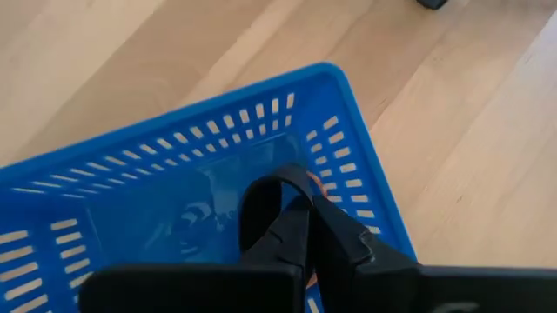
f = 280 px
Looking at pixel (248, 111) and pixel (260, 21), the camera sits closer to pixel (248, 111).
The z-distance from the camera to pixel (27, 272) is 0.112 metres.
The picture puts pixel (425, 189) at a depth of 0.166 metres.
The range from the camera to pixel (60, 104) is 0.154 metres.
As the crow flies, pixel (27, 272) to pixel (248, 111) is 0.110 metres.
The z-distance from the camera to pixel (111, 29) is 0.160 metres.
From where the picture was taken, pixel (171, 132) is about 0.109 metres away.
